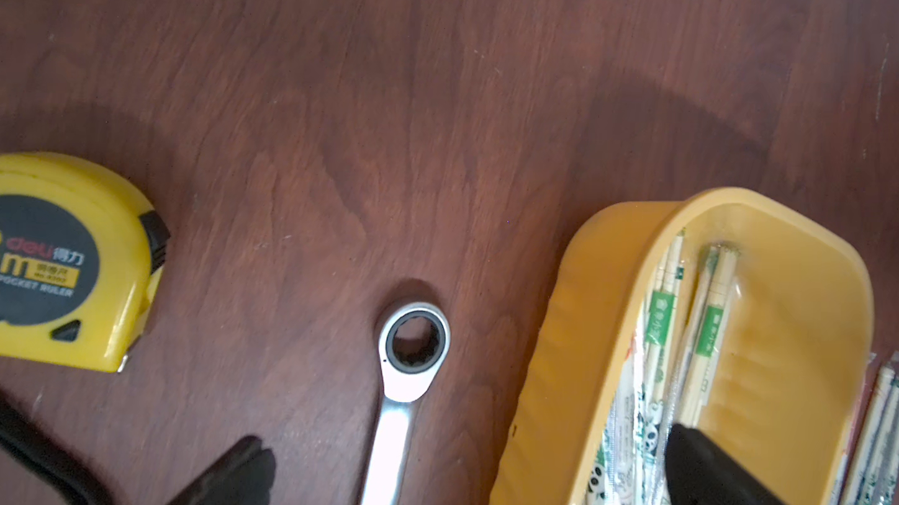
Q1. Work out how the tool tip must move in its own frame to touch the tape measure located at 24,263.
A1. 12.4 cm to the left, 2.3 cm up, 3.2 cm forward

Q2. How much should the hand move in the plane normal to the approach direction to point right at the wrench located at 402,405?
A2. 3.2 cm to the left, 6.8 cm down

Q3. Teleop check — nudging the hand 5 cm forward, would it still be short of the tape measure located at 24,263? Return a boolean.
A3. false

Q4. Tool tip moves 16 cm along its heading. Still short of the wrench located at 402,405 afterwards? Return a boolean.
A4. false

